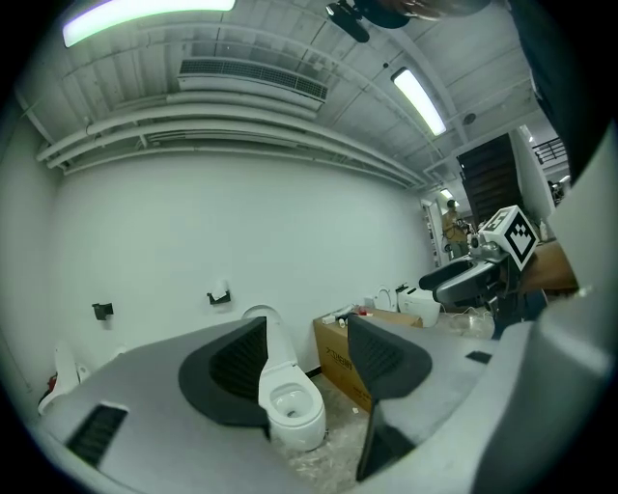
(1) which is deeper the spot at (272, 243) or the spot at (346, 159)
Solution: the spot at (346, 159)
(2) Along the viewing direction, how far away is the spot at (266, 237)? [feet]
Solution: 4.4ft
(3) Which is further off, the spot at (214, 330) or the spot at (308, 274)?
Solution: the spot at (308, 274)
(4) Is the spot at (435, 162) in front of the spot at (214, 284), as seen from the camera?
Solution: no
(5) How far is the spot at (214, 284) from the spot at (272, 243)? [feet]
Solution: 2.1ft
